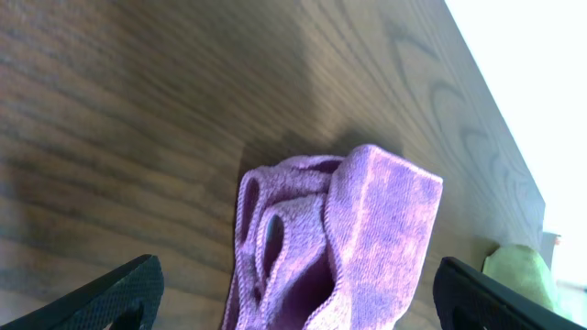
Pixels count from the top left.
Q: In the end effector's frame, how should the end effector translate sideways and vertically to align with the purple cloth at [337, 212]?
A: right 0.024 meters, down 0.024 meters
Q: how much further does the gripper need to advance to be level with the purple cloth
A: 0.067 meters
